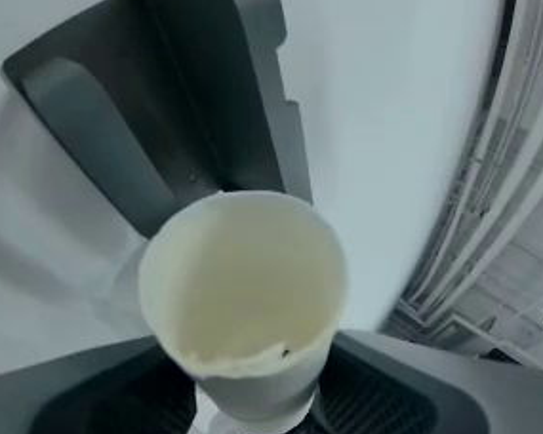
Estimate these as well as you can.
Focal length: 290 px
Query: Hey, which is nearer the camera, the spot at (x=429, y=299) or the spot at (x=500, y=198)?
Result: The spot at (x=500, y=198).
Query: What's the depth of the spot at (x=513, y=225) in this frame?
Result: About 177.8 cm.
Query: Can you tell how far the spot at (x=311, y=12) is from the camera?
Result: About 22.0 cm.
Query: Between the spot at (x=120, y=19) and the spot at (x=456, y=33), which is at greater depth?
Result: The spot at (x=456, y=33).
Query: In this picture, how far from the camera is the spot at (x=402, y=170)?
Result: About 69.6 cm.
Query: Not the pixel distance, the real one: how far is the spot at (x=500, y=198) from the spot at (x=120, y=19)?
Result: About 232.8 cm.
